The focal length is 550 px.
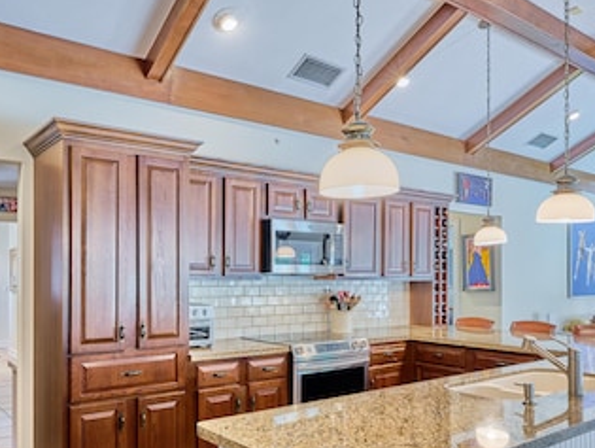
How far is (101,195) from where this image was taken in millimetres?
3037

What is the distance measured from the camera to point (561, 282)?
27.7 ft

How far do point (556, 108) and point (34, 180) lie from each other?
589 centimetres

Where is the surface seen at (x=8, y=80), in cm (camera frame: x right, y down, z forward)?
(-182, -90, 331)

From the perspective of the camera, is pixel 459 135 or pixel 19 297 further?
pixel 459 135

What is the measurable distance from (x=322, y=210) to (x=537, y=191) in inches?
171

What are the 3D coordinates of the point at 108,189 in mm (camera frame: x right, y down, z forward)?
(-1103, -194, 3075)

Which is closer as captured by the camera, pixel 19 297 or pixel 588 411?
pixel 588 411

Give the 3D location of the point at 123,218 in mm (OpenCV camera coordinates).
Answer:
(-1034, -30, 3129)

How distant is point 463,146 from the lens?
6849mm

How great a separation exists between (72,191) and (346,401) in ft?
6.10

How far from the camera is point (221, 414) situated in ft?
11.3

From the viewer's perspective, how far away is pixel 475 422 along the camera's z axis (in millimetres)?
1893

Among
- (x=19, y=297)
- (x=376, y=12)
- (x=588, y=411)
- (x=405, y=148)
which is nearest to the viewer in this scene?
(x=588, y=411)

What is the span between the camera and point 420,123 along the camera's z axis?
6229mm

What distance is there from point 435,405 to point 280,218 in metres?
2.54

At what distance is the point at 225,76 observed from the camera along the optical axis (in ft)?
14.7

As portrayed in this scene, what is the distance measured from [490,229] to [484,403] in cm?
306

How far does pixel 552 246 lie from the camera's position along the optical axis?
27.3ft

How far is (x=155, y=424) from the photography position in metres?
3.14

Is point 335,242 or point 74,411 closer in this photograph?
point 74,411

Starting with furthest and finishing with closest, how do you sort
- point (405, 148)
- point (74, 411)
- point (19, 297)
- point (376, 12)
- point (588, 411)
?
point (405, 148) → point (376, 12) → point (19, 297) → point (74, 411) → point (588, 411)

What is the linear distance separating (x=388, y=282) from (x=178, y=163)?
3.12m
